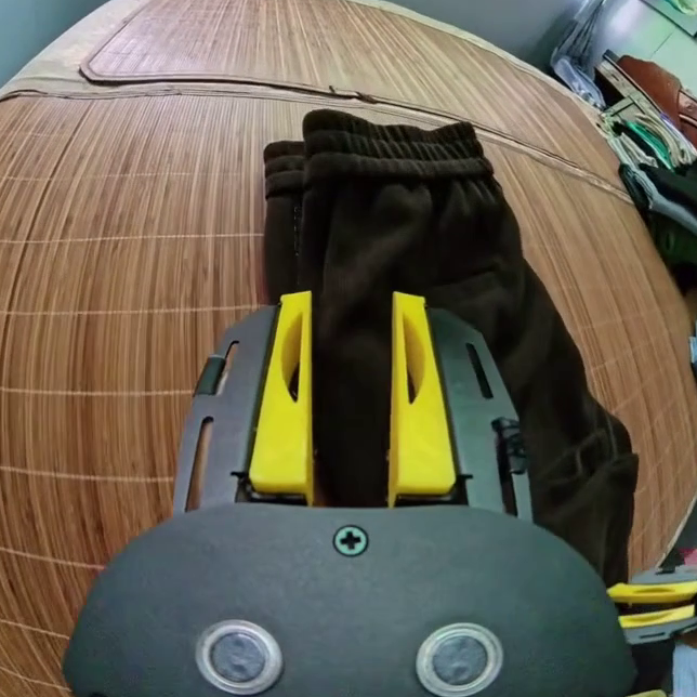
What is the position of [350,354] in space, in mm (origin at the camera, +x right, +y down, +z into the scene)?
(1, 3, 177)

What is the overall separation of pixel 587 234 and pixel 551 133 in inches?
13.79

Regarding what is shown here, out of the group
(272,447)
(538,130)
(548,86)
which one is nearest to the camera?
(272,447)

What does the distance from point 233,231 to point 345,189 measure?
0.09 metres

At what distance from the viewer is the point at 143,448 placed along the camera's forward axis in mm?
159

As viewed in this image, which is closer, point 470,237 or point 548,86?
point 470,237

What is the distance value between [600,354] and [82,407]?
0.52 metres

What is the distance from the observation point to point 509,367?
0.23 metres

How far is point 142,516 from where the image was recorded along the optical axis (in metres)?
0.15

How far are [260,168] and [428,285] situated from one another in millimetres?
179

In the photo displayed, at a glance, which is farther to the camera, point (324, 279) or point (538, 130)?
point (538, 130)

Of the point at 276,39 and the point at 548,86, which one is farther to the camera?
the point at 548,86

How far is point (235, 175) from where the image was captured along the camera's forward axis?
22.6 centimetres

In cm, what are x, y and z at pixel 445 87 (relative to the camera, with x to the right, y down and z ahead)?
(18.0, -46.5, 40.6)

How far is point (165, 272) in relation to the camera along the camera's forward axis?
189mm

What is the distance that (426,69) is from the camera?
1.357 feet

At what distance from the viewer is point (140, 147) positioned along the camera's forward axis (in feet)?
0.66

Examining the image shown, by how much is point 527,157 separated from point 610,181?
0.49m

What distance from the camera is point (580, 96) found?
0.93 metres

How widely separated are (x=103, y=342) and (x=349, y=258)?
0.17m

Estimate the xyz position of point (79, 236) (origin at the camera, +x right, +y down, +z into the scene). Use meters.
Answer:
(-0.209, -0.077, 0.170)

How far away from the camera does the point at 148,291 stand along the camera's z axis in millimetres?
182

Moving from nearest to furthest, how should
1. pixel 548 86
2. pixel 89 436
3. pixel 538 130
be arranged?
1. pixel 89 436
2. pixel 538 130
3. pixel 548 86
